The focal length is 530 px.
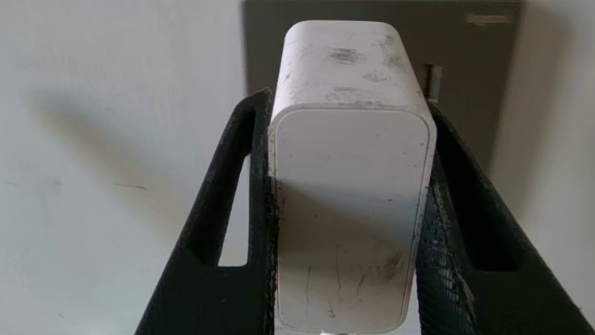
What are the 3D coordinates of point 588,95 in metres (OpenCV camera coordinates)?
(0.096, -0.024, 0.173)

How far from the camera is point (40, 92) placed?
185 millimetres

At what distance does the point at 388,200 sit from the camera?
0.096m

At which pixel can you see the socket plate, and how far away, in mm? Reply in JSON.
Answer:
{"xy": [474, 49], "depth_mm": 160}

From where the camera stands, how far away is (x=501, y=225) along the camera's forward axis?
87 millimetres

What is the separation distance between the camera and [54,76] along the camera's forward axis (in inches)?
7.15

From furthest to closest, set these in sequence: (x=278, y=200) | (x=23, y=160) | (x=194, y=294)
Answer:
1. (x=23, y=160)
2. (x=278, y=200)
3. (x=194, y=294)

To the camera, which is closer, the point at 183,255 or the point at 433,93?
the point at 183,255

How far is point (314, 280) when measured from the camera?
10.8 centimetres

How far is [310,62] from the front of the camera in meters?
0.098

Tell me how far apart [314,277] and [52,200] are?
144 mm

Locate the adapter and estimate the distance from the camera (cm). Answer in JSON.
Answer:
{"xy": [351, 208], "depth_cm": 9.7}

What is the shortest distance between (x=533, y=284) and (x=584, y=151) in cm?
12.8

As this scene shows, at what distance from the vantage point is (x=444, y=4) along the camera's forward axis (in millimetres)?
153

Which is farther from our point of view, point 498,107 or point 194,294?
point 498,107

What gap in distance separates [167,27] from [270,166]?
0.321 feet

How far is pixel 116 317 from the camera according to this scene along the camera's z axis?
24.0 centimetres

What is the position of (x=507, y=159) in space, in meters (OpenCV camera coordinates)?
(0.074, -0.003, 0.186)

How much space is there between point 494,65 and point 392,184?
8.8cm
